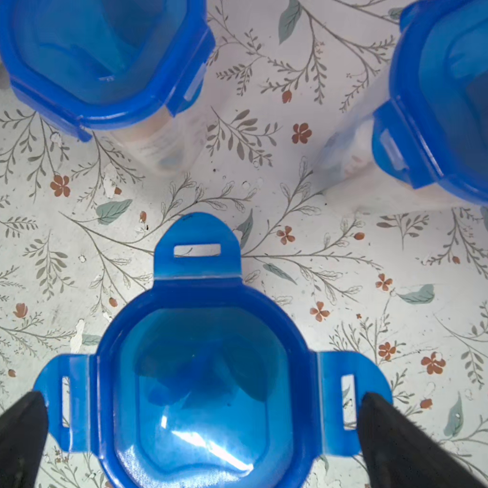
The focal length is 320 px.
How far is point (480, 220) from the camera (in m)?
0.252
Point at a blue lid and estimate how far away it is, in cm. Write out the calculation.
Pixel: (208, 400)
Edges: (118, 313), (302, 484)
Apparent span = sqrt((302 - 118)^2 + (484 - 313)^2) = 251 px
Actual span ≈ 8.6 cm
Distance = focal length * actual span / apparent span = 320 * 8.6 / 251 = 11.0 cm
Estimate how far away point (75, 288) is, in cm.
27.4
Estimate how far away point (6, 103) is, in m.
0.285
